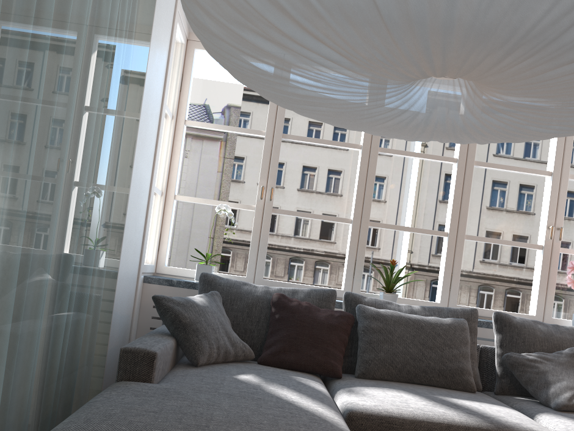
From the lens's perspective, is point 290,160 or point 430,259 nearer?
point 430,259

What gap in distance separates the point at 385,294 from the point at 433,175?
5225cm

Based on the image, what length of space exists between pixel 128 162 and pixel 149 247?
14929 millimetres

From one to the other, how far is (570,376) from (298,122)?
59.0 meters

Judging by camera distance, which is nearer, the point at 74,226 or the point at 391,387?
the point at 74,226

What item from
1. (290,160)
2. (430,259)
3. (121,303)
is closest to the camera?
(121,303)

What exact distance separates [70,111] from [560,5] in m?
1.53

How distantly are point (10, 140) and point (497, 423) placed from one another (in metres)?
2.15

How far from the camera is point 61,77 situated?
180 cm

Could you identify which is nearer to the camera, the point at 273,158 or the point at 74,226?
the point at 74,226

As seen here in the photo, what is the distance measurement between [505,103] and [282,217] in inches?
2317

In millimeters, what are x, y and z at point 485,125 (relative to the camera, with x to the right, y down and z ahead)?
(591, -266, 1652)

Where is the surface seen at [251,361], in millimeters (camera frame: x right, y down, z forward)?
(-195, 798, 2898)

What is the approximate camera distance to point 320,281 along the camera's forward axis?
58108 mm

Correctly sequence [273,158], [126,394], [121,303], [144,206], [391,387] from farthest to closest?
[273,158] > [144,206] > [121,303] > [391,387] > [126,394]

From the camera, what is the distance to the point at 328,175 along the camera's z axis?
59548 millimetres

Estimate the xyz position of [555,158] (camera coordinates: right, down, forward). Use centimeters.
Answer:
(191, -40, 394)

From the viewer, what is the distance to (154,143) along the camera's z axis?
3.26m

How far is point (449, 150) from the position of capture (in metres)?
53.5

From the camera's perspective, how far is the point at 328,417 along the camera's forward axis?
1.93m

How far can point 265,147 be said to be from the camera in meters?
3.84

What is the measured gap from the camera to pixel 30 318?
5.73 ft

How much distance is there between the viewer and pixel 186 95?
3.85m
